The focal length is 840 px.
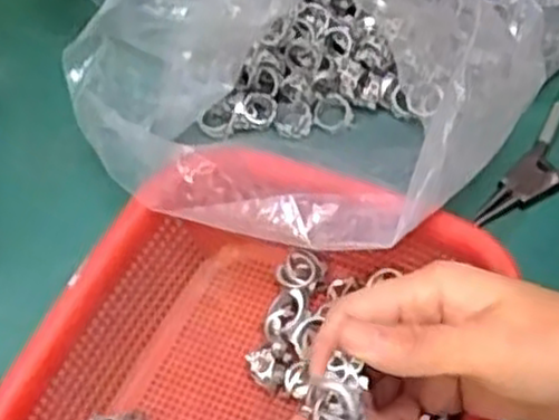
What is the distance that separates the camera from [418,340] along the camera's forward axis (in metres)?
0.279

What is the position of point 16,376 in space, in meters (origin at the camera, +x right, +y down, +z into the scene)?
(-0.117, 0.076, 0.398)

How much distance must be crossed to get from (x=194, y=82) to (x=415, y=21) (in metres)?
0.143

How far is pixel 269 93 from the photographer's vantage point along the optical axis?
55.2 centimetres

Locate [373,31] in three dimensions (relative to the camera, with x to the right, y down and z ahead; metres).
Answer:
(0.061, -0.113, 0.537)

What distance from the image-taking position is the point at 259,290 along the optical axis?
480mm

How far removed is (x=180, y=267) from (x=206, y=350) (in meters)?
0.047

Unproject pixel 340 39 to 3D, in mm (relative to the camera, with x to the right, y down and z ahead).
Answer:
(41, -109, 544)

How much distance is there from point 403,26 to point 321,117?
7.7 cm

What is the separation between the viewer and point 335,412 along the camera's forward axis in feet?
0.925

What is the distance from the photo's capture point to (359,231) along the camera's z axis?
1.290 feet

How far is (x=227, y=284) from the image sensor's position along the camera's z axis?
481 millimetres

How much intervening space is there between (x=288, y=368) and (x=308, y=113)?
0.569 ft

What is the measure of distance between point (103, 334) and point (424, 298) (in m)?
0.214

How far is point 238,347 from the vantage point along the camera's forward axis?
18.16 inches

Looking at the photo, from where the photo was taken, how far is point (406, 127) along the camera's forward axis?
0.522 meters

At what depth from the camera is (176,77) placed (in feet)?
1.657
